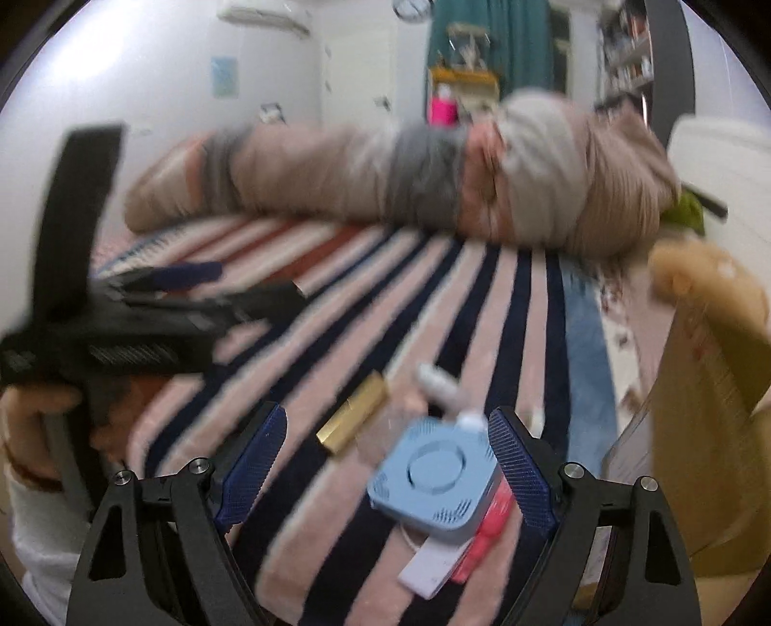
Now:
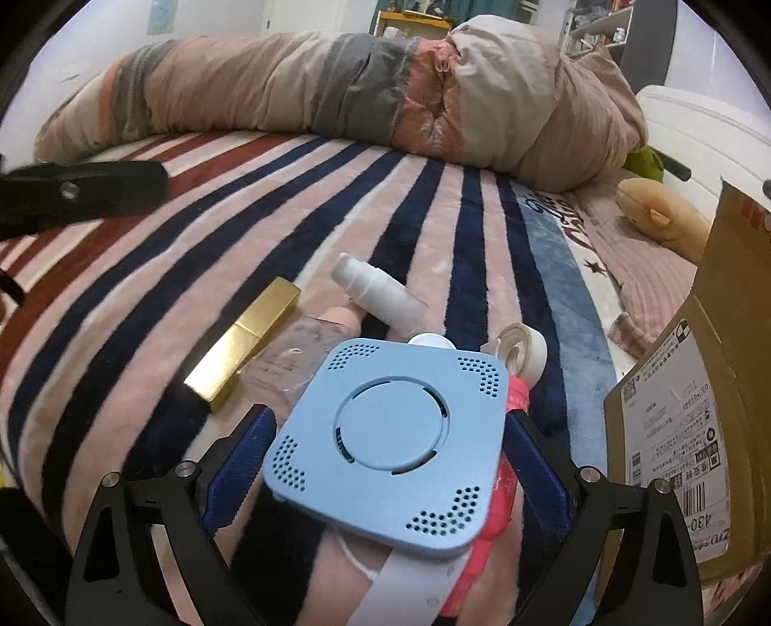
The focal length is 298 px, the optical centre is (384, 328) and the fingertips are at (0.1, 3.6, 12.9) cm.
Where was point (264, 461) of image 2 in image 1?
[368, 484]
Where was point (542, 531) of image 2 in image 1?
[530, 533]
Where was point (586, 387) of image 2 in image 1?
[588, 449]
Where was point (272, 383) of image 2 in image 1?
[375, 443]
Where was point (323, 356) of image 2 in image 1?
[404, 429]
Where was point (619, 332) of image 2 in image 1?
[629, 401]
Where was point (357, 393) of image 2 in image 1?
[421, 451]
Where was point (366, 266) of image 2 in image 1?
[433, 370]
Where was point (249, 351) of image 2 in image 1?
[360, 423]
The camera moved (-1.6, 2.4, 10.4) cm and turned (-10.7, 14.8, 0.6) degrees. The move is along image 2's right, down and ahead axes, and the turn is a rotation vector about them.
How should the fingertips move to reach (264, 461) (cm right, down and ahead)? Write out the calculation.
In image 1: (368, 484)
Lens distortion: too large to triangulate
Estimated depth ≈ 9.7 cm
Right of the camera ≈ -4.5 cm
Down from the camera ≈ 5.0 cm
From the fingertips = (right, down, depth) - fingertips = (-4.5, 5.0, 9.7) - (0.1, 3.6, 12.9) = (-4.6, 1.4, -3.2) cm
Between the fingers? maybe
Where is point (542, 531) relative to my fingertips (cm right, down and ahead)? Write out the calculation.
In image 1: (530, 533)
Lens distortion: too large to triangulate
Estimated depth ≈ 11.2 cm
Right of the camera ≈ 8.3 cm
Down from the camera ≈ 10.7 cm
From the fingertips = (right, down, depth) - fingertips = (8.3, 10.7, 11.2) - (0.1, 3.6, 12.9) = (8.2, 7.1, -1.7) cm
Between the fingers? no
